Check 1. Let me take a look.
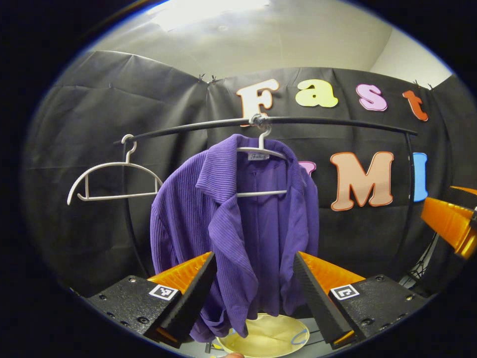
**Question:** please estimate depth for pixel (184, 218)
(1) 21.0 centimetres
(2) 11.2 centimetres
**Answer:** (1) 21.0 centimetres

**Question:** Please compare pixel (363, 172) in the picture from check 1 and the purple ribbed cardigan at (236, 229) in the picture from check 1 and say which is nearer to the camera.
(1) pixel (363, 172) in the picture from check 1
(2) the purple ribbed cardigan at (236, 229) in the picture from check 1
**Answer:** (2) the purple ribbed cardigan at (236, 229) in the picture from check 1

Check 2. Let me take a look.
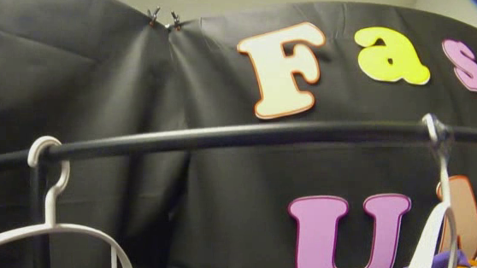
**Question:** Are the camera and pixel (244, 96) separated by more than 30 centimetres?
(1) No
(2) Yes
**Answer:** (2) Yes

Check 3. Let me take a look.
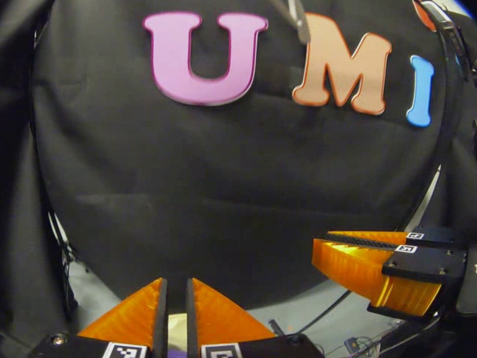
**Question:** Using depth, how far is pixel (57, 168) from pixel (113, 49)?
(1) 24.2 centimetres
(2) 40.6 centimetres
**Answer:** (2) 40.6 centimetres

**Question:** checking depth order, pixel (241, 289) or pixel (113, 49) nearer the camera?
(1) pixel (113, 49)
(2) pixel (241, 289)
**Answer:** (1) pixel (113, 49)

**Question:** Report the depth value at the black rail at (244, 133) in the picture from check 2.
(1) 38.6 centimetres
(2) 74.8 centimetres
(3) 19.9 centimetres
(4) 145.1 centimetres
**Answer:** (3) 19.9 centimetres

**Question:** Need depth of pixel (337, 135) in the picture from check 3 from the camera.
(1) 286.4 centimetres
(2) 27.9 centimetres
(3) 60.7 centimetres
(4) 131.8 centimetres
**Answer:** (3) 60.7 centimetres

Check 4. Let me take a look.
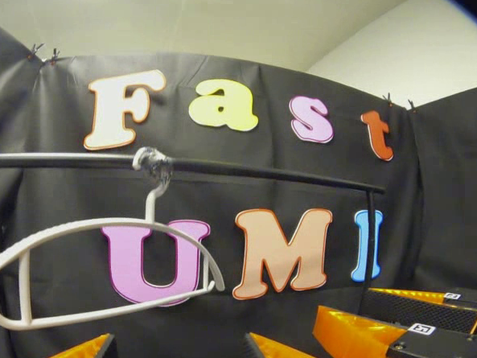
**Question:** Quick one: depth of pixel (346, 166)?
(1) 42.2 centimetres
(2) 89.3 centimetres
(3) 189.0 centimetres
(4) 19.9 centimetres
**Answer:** (2) 89.3 centimetres

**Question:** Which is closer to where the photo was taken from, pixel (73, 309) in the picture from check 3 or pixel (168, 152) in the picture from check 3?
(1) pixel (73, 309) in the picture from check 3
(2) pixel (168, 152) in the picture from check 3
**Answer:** (2) pixel (168, 152) in the picture from check 3

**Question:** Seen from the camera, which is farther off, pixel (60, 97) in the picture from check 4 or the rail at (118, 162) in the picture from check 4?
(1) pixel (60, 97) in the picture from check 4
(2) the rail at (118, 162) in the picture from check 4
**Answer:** (1) pixel (60, 97) in the picture from check 4

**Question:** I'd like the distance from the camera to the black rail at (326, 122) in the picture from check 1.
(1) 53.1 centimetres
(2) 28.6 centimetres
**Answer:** (2) 28.6 centimetres

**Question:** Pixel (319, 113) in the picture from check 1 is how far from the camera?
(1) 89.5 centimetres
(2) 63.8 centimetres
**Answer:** (2) 63.8 centimetres

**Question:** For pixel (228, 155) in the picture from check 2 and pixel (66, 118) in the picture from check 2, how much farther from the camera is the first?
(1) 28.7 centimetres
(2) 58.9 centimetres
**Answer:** (1) 28.7 centimetres

